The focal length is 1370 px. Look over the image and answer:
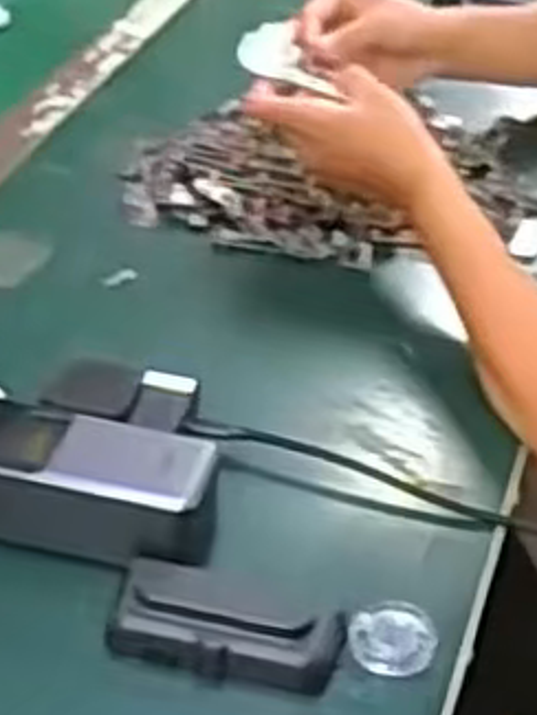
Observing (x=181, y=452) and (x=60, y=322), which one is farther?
(x=60, y=322)

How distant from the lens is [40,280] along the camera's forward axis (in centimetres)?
87.2

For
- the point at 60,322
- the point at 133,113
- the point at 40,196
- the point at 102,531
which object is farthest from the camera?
the point at 133,113

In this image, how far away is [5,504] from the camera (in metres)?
0.67

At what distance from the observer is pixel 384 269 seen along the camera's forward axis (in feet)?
3.02

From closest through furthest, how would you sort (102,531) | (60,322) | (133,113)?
(102,531) < (60,322) < (133,113)

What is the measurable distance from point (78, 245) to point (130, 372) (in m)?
0.20

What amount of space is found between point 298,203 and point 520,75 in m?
0.20

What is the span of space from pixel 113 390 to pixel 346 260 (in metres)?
0.25

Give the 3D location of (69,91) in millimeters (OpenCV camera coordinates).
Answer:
(-150, -202, 1083)

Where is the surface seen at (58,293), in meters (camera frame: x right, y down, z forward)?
(-0.127, -0.038, 0.862)

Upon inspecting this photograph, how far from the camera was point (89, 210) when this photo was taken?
939mm

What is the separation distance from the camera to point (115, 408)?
0.71 metres

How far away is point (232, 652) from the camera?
2.028 feet

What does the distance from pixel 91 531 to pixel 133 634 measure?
2.72 inches

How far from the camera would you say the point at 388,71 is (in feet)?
3.16

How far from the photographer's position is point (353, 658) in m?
0.64

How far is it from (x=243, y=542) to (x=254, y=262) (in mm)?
259

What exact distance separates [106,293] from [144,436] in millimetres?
198

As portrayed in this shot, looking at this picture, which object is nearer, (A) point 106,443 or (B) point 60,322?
(A) point 106,443

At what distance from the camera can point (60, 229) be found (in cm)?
92.2

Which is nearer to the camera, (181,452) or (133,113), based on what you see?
(181,452)

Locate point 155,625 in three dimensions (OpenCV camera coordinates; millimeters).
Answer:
(-51, 122, 627)
